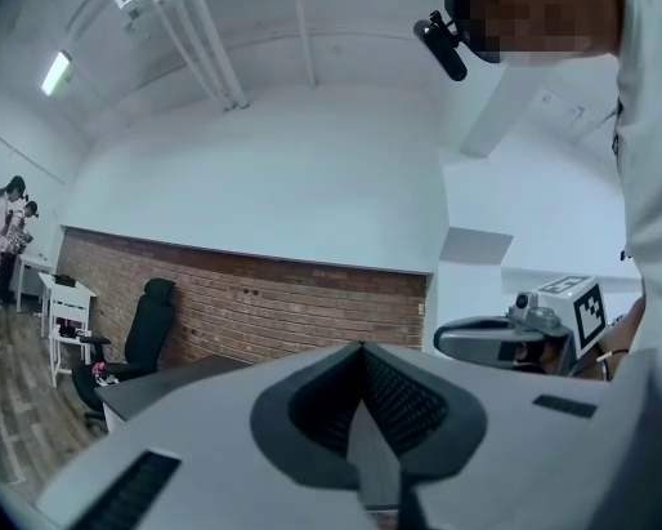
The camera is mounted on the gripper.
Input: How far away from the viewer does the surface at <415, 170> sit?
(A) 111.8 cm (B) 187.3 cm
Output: A
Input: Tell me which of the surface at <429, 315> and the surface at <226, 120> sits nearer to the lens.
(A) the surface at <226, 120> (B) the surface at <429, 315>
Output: B
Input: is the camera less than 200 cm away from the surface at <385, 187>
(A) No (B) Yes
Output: B
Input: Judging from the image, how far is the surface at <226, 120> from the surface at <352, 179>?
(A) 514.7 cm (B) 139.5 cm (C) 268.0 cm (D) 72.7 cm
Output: B
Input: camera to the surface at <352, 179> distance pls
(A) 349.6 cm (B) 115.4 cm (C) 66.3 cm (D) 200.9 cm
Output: B
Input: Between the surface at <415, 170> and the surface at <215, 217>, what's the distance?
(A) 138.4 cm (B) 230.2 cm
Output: A
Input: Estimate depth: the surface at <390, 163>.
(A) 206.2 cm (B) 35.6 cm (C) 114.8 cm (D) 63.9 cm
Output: C
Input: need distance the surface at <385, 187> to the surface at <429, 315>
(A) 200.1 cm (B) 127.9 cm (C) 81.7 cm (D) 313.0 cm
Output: C
